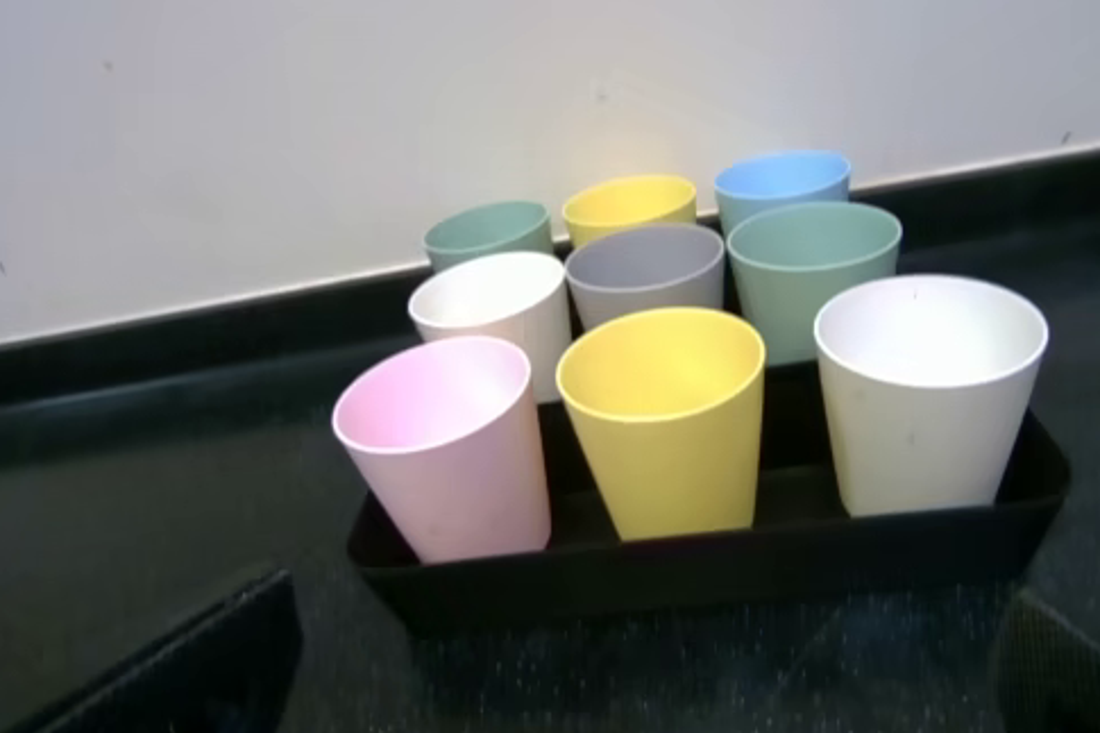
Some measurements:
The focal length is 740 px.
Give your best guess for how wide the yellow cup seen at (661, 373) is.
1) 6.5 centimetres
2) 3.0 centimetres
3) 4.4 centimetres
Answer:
1
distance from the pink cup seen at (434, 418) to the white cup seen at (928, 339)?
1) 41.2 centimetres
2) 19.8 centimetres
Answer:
2
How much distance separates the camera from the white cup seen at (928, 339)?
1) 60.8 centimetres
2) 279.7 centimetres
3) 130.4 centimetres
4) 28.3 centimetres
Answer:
4
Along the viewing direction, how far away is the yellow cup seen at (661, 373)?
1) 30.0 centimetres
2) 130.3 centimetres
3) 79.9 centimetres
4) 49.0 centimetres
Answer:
1
